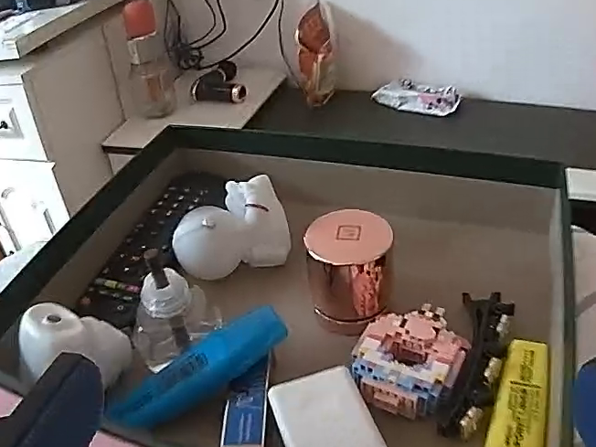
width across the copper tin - 4.2 centimetres
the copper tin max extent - 6.6 centimetres
